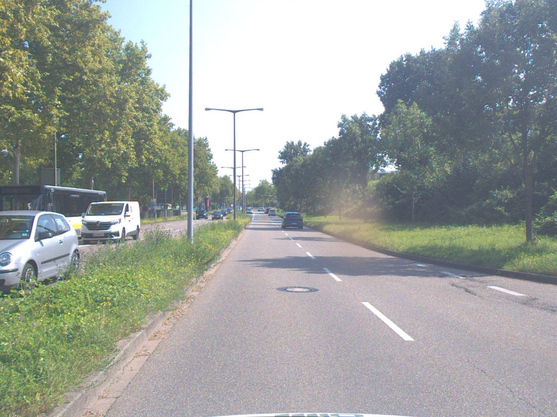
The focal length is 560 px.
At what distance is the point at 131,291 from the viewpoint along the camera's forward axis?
7894mm

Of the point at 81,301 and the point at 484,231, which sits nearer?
the point at 81,301

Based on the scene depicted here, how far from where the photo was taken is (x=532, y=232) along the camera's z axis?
19067 millimetres

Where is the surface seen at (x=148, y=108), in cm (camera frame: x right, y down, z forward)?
(-1065, -779, 4625)

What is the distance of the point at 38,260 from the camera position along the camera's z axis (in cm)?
1011

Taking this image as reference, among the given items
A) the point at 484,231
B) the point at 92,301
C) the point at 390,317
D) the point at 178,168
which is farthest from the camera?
the point at 178,168

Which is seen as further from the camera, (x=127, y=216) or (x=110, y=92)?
(x=110, y=92)

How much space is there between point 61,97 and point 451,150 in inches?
833

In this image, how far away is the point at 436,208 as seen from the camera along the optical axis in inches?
1483

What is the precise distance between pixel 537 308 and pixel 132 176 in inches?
2281

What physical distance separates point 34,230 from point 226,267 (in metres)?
5.57

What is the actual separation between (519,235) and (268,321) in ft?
54.8

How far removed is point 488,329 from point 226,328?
3.47 m

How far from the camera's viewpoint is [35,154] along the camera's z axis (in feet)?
109

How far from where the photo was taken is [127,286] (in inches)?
312

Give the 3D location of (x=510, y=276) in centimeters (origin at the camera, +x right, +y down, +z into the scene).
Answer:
(592, 166, 1426)

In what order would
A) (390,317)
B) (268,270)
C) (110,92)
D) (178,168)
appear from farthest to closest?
(178,168), (110,92), (268,270), (390,317)

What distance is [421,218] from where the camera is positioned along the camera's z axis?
3947 cm

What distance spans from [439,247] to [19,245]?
1410 cm

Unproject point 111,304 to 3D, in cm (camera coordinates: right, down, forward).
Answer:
(-206, 113, 697)

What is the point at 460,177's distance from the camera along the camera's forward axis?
117 feet

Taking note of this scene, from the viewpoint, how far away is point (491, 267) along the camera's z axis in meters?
15.0

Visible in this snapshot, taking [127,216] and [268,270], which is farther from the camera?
[127,216]
